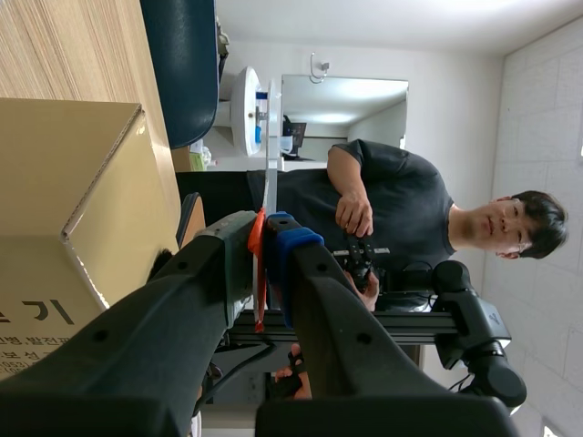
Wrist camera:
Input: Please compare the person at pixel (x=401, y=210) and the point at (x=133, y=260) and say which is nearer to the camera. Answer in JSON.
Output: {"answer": "point at (x=133, y=260)"}
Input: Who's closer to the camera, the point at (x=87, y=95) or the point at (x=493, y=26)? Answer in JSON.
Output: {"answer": "point at (x=87, y=95)"}
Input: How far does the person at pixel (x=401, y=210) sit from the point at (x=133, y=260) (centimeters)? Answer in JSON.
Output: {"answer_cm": 94.5}
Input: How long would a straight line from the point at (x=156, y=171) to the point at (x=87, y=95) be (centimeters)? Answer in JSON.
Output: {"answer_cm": 17.5}
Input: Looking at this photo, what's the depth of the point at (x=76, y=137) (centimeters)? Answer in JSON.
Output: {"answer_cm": 16.8}
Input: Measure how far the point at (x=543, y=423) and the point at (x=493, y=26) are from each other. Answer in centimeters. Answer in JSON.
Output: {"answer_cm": 248.9}
